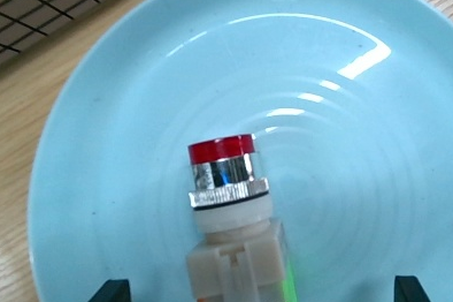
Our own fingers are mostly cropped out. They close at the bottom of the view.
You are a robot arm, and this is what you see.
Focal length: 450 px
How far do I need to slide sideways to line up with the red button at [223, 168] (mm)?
It comes to 14 millimeters to the left.

